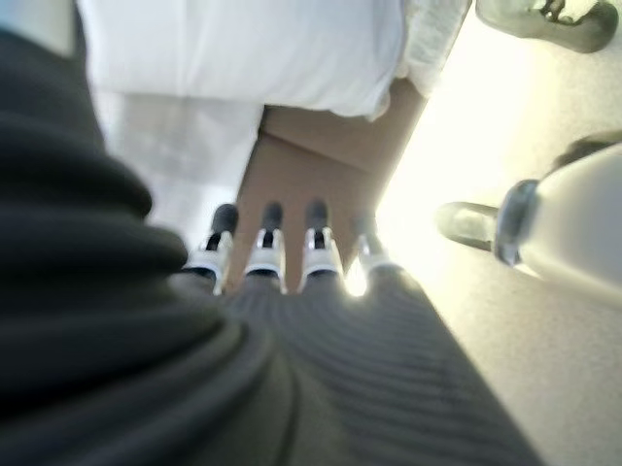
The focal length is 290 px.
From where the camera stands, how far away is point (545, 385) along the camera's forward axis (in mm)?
393

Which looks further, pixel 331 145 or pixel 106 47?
pixel 331 145

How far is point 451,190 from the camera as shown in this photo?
45.3 cm

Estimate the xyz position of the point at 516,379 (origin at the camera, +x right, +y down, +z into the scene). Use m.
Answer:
(0.328, 0.205, 0.407)

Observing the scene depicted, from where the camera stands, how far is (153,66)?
0.216 m

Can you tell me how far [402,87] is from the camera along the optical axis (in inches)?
11.53

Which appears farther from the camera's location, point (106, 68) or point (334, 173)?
point (334, 173)

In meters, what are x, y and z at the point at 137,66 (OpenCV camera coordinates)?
(-0.112, -0.127, 0.217)

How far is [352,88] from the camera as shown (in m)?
0.232

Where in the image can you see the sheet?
(242, 49)

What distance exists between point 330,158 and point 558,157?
13.78 inches

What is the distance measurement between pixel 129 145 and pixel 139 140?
1.1 centimetres

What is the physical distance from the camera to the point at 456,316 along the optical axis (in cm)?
44.1

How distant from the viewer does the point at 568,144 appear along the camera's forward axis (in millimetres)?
400

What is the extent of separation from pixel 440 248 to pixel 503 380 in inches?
8.10

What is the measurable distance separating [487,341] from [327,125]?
390mm

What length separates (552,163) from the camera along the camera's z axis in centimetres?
40.6
